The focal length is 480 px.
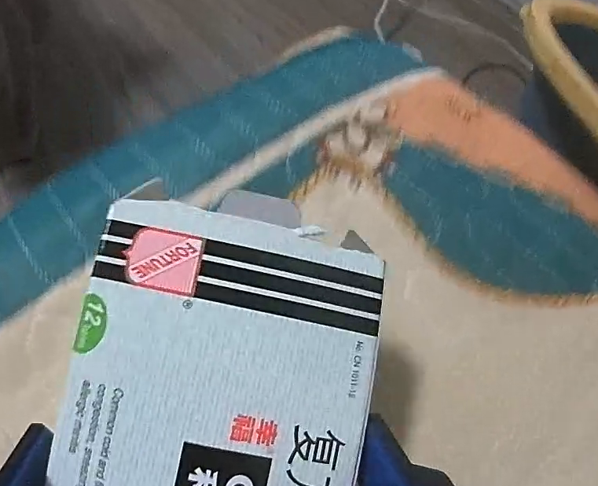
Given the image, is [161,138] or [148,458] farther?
[161,138]

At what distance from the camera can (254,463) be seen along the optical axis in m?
0.10

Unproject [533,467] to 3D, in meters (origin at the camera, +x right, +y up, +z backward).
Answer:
(0.082, -0.070, -0.135)

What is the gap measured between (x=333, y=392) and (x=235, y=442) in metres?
0.03

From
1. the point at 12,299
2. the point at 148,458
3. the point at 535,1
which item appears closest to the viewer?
the point at 148,458

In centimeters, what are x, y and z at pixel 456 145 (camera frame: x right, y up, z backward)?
(7.2, 4.5, -20.9)

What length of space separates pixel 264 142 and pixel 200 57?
0.51 metres

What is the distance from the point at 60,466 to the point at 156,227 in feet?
0.20

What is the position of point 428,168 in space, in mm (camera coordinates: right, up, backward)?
(55, 32, -198)

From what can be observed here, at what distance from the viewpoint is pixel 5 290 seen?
0.467ft

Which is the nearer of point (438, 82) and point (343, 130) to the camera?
point (343, 130)

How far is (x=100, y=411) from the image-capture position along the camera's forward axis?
0.304 feet

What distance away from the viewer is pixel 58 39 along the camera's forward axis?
66.4cm

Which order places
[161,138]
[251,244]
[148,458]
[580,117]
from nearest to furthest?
1. [148,458]
2. [251,244]
3. [161,138]
4. [580,117]

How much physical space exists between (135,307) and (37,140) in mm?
518

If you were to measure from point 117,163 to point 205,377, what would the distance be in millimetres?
109

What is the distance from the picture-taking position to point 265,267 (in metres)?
0.11

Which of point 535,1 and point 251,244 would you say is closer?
point 251,244

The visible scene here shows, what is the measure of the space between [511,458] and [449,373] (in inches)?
1.43

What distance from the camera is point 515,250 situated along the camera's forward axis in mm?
181

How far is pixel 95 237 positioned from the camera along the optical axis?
158mm

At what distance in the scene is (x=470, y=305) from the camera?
0.545 feet

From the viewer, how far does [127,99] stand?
57.4 centimetres
